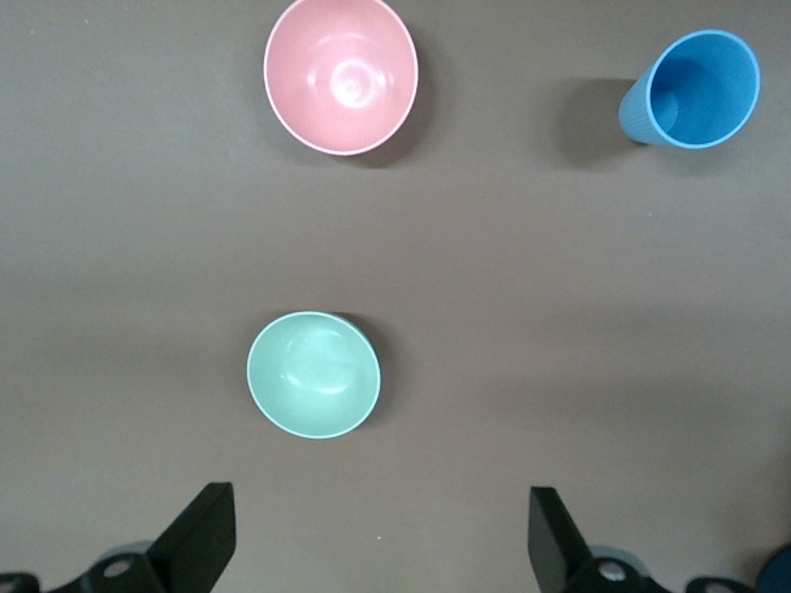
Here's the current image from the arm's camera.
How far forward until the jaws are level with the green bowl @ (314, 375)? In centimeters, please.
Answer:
39.0 centimeters
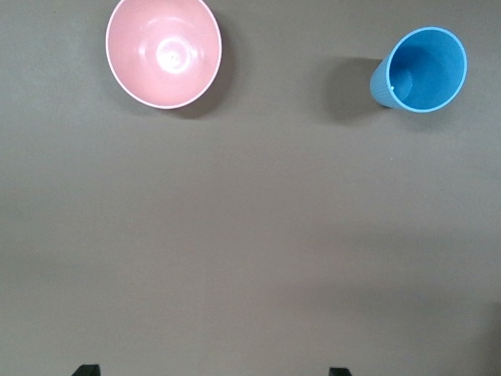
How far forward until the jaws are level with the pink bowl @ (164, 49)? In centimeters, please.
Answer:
35.3 centimeters
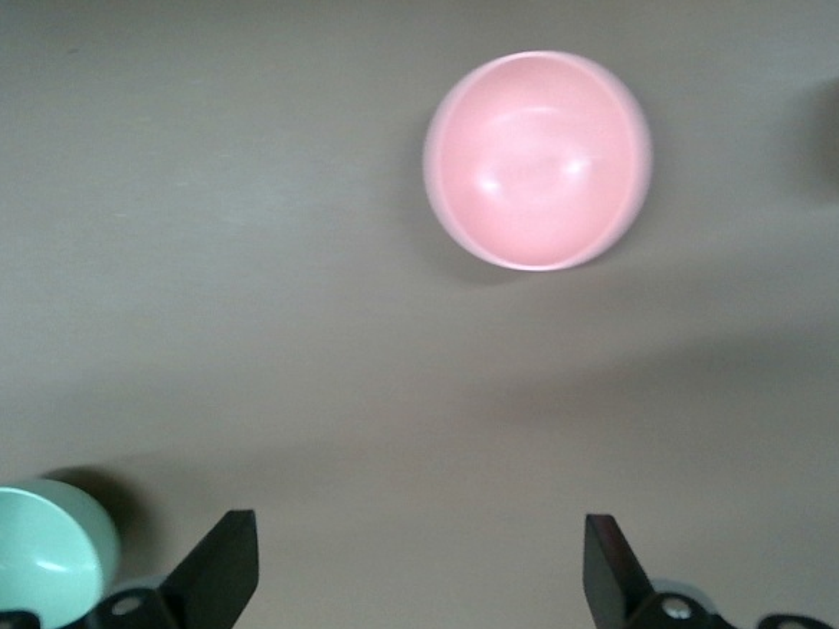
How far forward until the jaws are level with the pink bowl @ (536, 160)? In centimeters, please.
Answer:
24.8 centimeters
